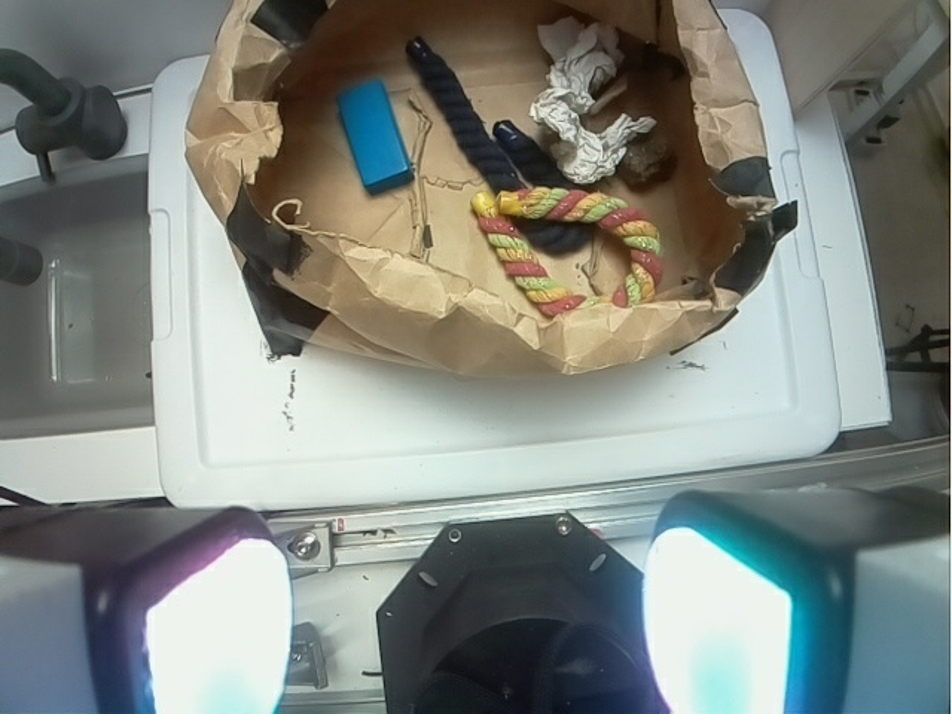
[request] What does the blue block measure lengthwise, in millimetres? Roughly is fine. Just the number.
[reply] 69
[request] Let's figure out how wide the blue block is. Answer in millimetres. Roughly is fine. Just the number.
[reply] 32
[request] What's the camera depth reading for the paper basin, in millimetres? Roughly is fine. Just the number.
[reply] 195
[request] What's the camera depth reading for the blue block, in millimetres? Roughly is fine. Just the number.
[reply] 293
